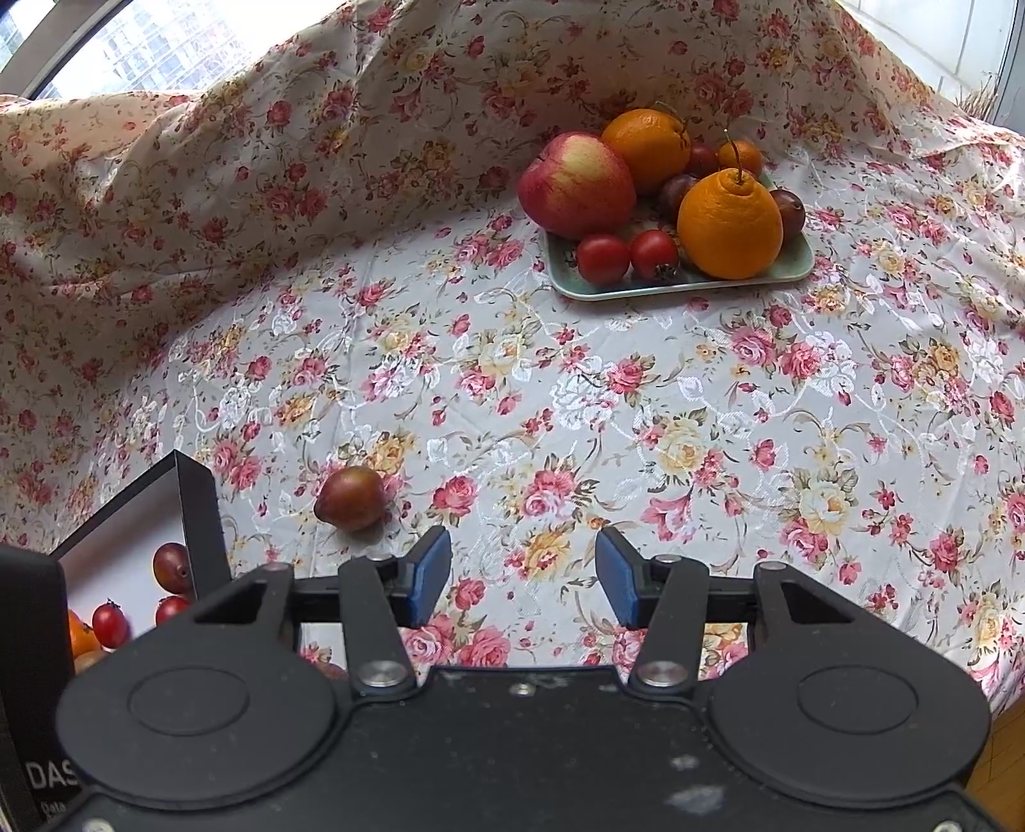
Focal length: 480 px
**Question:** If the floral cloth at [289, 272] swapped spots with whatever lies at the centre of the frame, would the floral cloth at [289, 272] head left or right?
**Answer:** right

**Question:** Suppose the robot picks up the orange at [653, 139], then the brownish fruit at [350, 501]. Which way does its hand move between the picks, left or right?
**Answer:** left

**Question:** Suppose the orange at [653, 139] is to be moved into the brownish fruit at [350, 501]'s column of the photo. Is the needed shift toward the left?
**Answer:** yes

